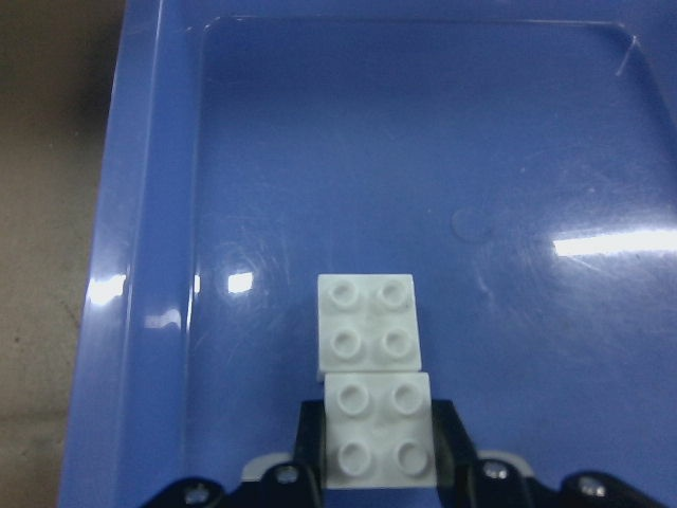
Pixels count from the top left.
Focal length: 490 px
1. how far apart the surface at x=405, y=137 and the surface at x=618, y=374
4.8 inches
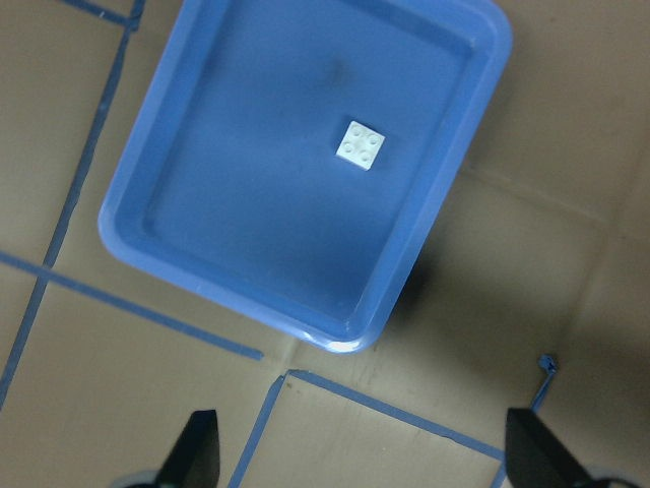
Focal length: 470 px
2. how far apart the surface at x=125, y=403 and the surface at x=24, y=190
9.2 inches
